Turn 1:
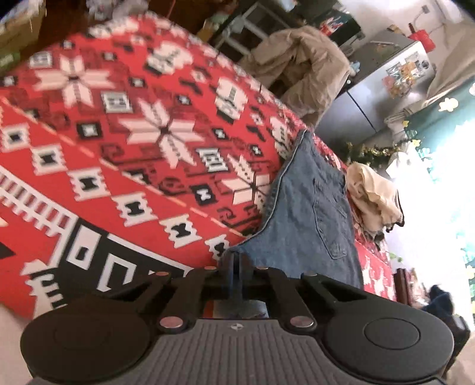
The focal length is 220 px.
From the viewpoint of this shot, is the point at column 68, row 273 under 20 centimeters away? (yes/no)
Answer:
Yes
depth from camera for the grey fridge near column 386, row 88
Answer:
Roughly 122.5 centimeters.
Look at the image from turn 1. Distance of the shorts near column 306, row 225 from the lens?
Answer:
About 30.5 centimeters.
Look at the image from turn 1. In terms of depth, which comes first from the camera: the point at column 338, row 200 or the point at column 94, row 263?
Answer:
The point at column 94, row 263, by the look of it.
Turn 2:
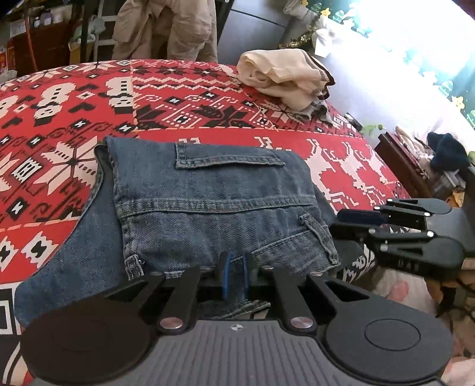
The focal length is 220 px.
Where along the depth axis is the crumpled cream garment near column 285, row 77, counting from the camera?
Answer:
35.6 centimeters from the camera.
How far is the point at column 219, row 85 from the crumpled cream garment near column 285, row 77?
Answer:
~13.6 centimeters
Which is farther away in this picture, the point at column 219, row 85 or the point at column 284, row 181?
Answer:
the point at column 219, row 85
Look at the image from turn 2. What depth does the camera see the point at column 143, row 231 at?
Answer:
The point at column 143, row 231 sits about 14.8 centimeters away.
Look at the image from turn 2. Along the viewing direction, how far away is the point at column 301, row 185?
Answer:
Roughly 23.8 centimeters.
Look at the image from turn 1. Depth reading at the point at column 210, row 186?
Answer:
It's roughly 23.2 centimeters from the lens.
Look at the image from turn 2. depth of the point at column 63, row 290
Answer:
10.6 centimeters or so.
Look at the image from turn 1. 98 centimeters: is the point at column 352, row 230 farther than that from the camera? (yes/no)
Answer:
No
